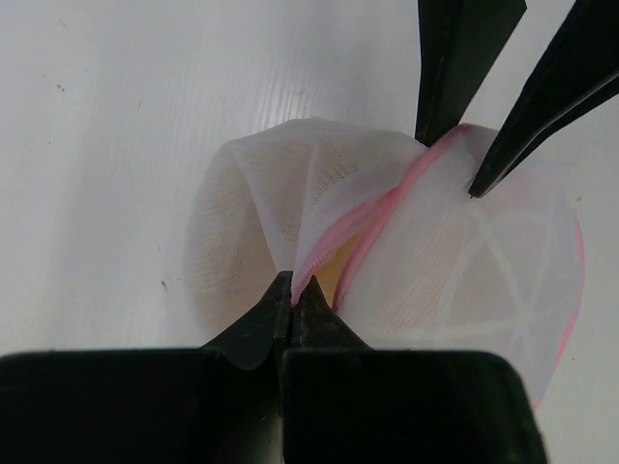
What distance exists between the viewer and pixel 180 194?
0.239 m

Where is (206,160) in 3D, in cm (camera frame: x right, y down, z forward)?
(-6.8, -4.9, 24.3)

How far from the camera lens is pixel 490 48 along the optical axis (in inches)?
4.95

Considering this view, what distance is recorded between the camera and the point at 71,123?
9.32 inches

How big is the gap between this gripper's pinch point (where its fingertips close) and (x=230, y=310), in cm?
9.1

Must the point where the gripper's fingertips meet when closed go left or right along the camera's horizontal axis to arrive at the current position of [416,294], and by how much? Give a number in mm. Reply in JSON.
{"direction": "right", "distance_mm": 41}

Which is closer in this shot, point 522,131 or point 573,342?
point 522,131

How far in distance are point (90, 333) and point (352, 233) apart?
0.191m

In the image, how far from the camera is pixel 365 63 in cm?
26.0

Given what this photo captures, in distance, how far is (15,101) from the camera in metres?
0.235

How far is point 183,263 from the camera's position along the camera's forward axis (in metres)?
0.236

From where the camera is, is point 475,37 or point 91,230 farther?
point 91,230

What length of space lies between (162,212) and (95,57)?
0.111m

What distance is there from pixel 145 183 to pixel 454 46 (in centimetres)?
19.7

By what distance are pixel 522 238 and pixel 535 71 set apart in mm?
71

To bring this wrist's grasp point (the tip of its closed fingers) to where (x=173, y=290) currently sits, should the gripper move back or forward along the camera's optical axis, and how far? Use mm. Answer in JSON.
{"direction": "forward", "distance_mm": 84}

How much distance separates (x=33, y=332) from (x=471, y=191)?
251mm

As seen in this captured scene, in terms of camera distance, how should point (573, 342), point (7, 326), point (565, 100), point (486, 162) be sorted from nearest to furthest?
point (565, 100) → point (486, 162) → point (7, 326) → point (573, 342)

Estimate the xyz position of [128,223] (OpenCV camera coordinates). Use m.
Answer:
(-0.115, -0.009, 0.235)

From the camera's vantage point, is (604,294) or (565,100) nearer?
(565,100)

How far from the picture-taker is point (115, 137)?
0.783ft

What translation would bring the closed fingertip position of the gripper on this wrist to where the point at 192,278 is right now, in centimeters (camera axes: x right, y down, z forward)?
(-6.8, 1.0, 8.5)

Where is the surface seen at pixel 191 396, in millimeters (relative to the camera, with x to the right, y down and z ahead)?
(-10, 14, 32)

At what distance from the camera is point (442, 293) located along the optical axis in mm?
131

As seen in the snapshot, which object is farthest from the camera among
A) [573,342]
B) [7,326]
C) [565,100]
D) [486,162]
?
[573,342]

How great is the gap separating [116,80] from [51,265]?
0.123 meters

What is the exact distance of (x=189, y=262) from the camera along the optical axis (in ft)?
0.774
